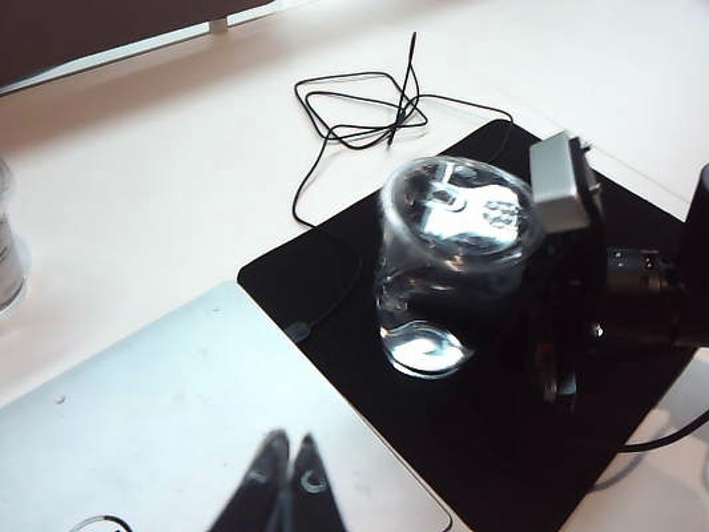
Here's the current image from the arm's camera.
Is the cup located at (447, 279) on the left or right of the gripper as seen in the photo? Looks like right.
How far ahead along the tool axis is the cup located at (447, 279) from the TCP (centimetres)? 21.9 centimetres forward.
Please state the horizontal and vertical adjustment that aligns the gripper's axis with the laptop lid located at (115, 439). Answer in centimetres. It's 13.6 centimetres to the left and 21.8 centimetres down.
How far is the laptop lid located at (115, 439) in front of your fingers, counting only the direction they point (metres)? About 0.190 metres, forward only.
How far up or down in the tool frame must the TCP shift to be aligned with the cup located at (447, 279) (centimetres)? The TCP, moving up or down in gripper coordinates to center on the cup located at (447, 279), needs to go 12.0 centimetres down.
